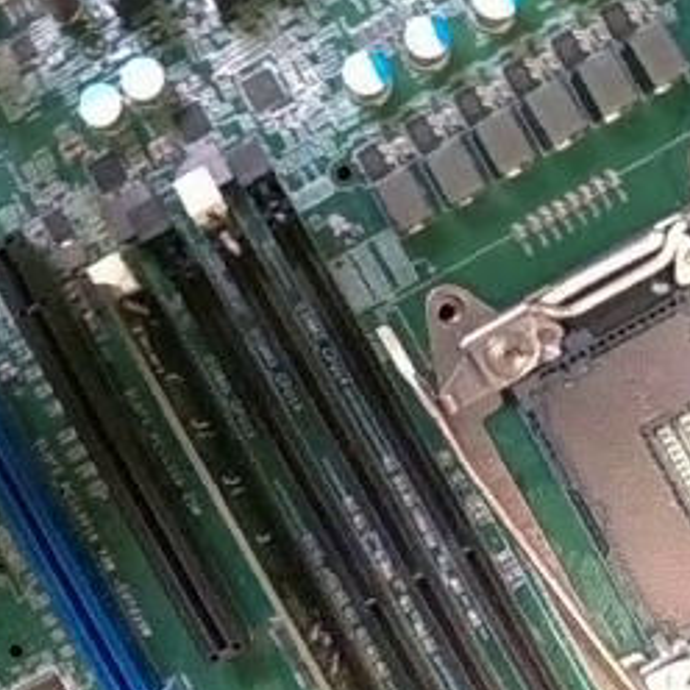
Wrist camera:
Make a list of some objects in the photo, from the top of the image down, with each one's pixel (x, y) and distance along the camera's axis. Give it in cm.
1. cylindrical capacitor: [427, 40]; 19.6 cm
2. cylindrical capacitor: [368, 73]; 19.7 cm

